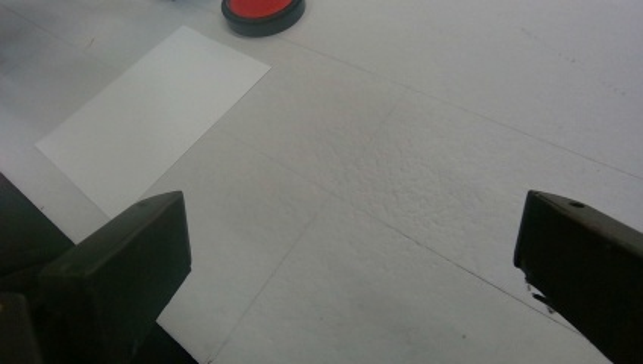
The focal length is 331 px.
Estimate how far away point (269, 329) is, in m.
0.16
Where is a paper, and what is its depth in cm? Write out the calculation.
Position in the image: (151, 114)
Edges: (75, 184), (216, 43)
Span in pixels = √((216 − 75)² + (184 − 43)²) = 199 px
Actual span ≈ 14.5 cm
Distance = focal length × actual span / span in pixels = 331 × 14.5 / 199 = 24.1 cm
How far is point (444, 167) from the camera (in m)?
0.19
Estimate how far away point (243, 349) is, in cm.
15.7
